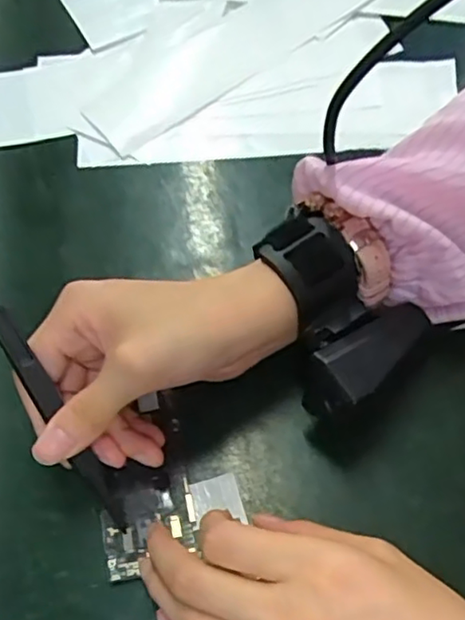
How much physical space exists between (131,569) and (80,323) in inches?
4.51

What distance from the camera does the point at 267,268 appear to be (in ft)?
0.934

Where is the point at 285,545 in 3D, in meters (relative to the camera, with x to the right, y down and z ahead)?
(0.020, 0.088, 0.214)

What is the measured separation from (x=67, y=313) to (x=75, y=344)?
14 mm

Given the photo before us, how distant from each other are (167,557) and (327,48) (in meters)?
0.345

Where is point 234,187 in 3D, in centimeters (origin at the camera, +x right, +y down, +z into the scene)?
(0.1, -6.9, 39.5)

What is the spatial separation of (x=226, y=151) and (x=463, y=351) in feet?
0.624

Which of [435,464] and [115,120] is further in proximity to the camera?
[115,120]

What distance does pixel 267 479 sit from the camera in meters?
0.291

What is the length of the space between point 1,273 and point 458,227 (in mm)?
248

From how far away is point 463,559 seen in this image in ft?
0.867

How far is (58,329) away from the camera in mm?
267

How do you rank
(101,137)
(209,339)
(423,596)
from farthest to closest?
(101,137) → (209,339) → (423,596)

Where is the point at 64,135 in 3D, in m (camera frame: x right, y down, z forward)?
(-0.104, -0.102, 0.416)

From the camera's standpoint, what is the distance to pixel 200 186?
1.294 ft

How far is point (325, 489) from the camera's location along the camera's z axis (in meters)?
0.289

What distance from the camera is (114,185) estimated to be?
0.399 m

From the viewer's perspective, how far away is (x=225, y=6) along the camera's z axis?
463 mm

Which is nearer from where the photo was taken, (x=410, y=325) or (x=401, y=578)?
(x=401, y=578)

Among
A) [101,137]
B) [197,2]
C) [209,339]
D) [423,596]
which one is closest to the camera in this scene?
[423,596]

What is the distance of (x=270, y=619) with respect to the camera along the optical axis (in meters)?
0.202

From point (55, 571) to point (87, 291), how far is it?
0.433ft

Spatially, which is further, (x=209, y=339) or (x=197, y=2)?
(x=197, y=2)
